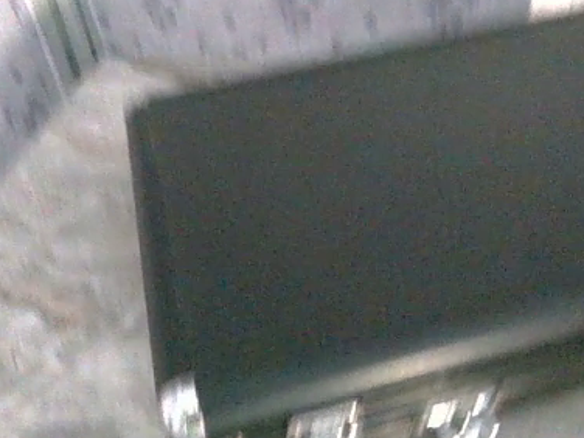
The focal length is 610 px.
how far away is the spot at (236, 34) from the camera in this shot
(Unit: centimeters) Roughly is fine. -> 50
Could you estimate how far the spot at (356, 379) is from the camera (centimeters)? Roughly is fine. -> 20
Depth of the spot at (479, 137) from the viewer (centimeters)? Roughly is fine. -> 28
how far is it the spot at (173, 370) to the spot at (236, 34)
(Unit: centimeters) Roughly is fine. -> 36
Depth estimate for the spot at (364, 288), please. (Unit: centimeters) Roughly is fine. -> 22
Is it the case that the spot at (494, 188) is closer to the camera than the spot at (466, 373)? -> No
